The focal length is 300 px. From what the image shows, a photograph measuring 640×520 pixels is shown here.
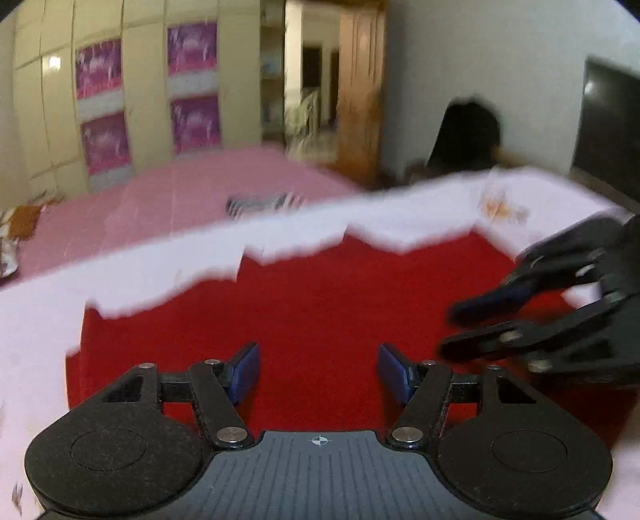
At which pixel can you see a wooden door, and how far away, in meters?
(360,92), 2.551 meters

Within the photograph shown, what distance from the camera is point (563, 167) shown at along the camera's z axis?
1.290 m

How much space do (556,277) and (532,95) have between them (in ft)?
6.729

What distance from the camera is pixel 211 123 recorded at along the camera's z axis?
6.569 feet

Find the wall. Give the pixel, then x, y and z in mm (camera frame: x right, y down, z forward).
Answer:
(543,100), at (1389, -1108, 1222)

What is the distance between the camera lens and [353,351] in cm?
17.1

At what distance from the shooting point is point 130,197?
3.721ft

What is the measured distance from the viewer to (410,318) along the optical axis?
0.680 ft

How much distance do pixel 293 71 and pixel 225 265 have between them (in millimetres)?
5397

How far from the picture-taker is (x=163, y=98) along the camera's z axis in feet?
5.571

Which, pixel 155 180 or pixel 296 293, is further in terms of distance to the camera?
pixel 155 180

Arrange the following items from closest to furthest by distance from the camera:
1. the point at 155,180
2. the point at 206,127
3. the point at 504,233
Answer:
the point at 504,233 → the point at 155,180 → the point at 206,127

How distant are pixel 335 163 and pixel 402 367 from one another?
352.9cm

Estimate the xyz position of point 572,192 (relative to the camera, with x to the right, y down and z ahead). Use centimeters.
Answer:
(55.0, -18.7, 46.2)

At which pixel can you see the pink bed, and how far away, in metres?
[180, 192], 1.103 metres

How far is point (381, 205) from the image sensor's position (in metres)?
0.392

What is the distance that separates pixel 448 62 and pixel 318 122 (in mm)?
2880

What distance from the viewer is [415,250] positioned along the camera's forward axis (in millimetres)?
288

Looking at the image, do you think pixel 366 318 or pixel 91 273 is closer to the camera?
pixel 366 318

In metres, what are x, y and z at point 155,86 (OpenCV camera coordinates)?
(-1.216, -1.407, 1.614)
